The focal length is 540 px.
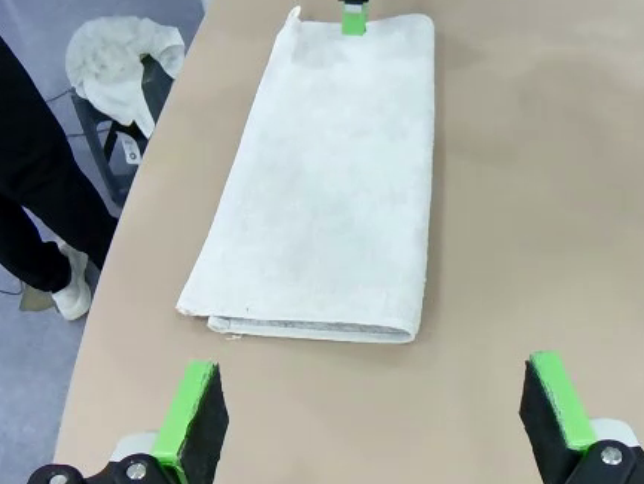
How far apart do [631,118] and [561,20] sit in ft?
0.551

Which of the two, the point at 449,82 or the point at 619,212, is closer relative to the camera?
the point at 619,212

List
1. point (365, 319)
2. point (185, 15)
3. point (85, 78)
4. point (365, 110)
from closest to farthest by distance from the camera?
point (365, 319), point (365, 110), point (85, 78), point (185, 15)

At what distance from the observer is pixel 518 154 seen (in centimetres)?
44.1

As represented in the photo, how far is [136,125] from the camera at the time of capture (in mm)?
1397

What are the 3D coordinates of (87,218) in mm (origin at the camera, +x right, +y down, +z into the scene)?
(-528, -49, 1134)

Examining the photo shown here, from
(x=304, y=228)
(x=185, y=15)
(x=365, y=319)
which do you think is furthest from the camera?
(x=185, y=15)

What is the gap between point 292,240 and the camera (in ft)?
1.378

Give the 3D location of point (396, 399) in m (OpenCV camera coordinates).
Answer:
(0.048, 0.104, 0.343)

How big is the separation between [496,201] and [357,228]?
114 millimetres

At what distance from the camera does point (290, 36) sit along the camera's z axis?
565 mm

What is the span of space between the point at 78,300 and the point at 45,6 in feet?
6.734

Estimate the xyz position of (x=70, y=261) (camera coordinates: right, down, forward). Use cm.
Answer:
(-68.6, 5.6, 136.5)

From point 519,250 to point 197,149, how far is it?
0.301 m

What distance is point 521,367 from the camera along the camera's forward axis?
13.45 inches

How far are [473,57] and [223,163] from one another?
27.4cm

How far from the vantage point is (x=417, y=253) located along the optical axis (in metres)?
0.399

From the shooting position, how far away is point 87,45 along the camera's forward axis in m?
1.311

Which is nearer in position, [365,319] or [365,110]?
[365,319]

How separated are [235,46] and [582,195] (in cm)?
40.0

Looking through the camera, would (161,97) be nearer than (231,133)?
No

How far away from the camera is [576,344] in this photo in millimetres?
343

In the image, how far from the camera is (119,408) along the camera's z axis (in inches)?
14.25
